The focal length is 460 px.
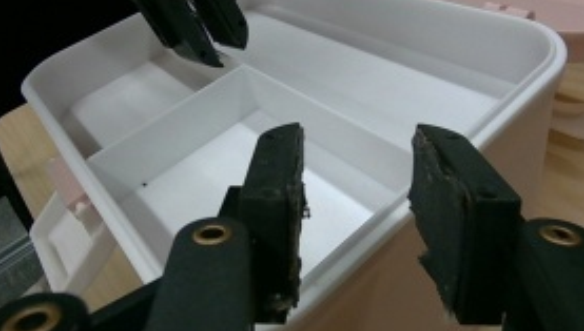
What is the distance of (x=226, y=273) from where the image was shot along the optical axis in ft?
0.21

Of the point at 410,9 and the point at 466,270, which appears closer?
the point at 466,270

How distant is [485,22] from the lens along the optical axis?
0.17 m

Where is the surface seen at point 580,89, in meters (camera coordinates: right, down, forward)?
(0.209, -0.055, 0.315)

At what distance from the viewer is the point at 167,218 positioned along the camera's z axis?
0.578 ft

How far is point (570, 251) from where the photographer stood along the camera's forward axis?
0.06 meters

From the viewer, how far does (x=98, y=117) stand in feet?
0.80

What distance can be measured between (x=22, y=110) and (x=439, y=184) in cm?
53.5

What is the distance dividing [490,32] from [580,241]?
0.13 meters

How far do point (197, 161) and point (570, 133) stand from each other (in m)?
0.23

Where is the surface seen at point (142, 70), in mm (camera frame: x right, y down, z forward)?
(-87, -55, 267)

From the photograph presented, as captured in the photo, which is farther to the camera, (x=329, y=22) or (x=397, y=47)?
(x=329, y=22)

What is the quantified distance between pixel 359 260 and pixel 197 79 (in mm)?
168

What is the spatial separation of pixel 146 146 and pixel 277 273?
0.13 m

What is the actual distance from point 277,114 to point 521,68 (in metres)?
0.10

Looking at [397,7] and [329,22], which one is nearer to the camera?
[397,7]

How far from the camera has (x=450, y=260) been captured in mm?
78

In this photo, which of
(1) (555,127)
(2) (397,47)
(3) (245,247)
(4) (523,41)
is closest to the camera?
(3) (245,247)

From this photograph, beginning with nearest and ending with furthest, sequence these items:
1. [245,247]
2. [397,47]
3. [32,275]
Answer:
[245,247] → [397,47] → [32,275]

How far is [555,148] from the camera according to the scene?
28.3 centimetres

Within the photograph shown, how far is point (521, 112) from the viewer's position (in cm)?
13.7

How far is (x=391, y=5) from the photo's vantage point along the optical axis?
0.21 metres

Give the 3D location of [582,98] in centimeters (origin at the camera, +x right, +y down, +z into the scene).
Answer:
(20.6, -4.8, 31.0)
